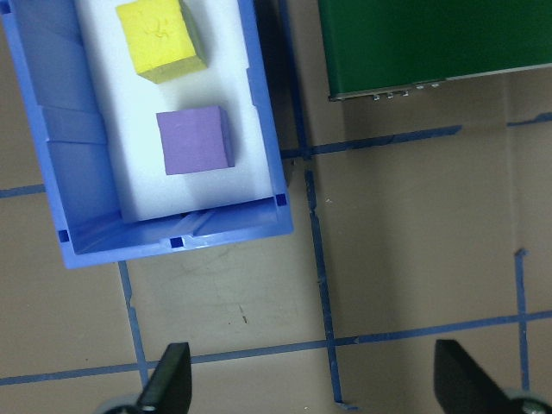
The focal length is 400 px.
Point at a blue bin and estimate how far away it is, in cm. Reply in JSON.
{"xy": [43, 30], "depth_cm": 37.2}
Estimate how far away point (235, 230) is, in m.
0.350
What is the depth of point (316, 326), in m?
0.502
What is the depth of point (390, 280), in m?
0.491
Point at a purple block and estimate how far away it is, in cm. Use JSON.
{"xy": [194, 134], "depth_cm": 39.4}
